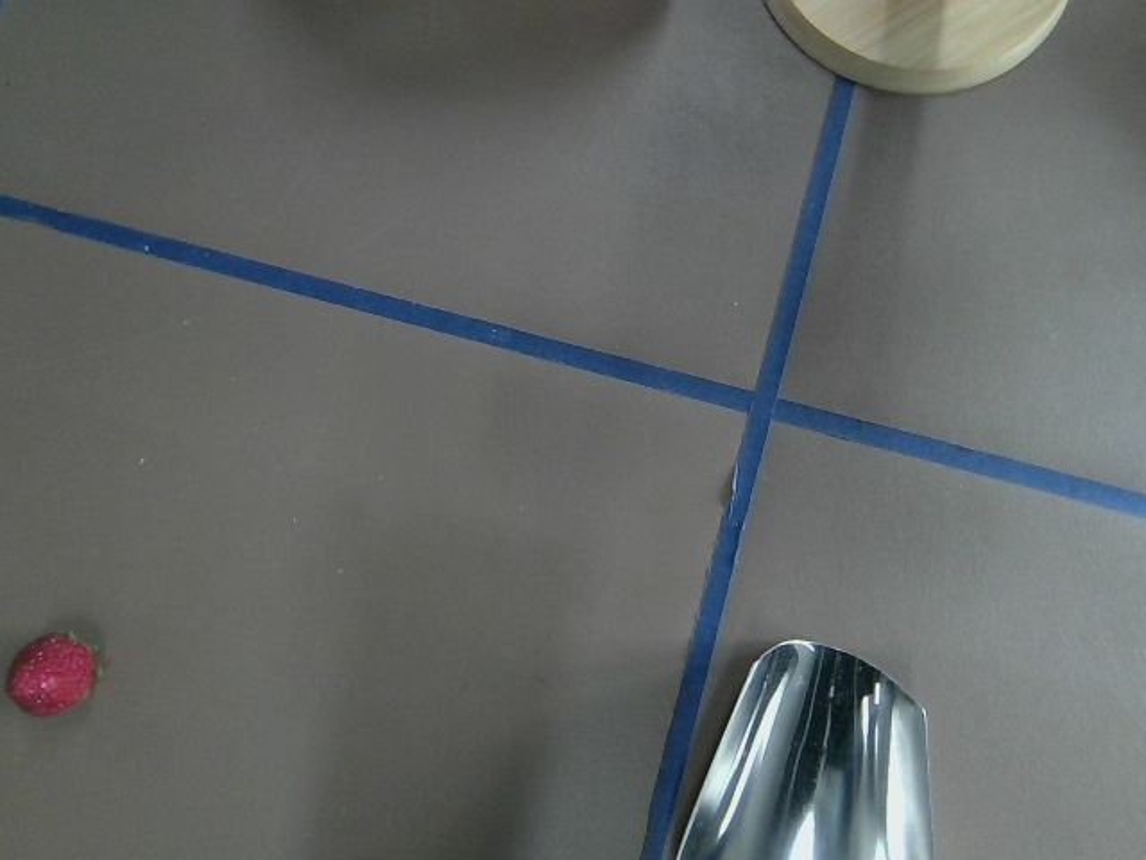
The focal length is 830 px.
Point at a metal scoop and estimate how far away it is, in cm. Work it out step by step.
Pixel: (817, 774)
Edge pixels: (717, 750), (924, 750)
Span in pixels = 924 - 717 = 207 px
True span ≈ 8.3 cm
Distance from the camera = focal length · true span / span in pixels = 830 · 8.3 / 207 = 33.3 cm
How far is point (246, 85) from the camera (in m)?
0.389
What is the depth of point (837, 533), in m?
0.357
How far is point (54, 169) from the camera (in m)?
0.385
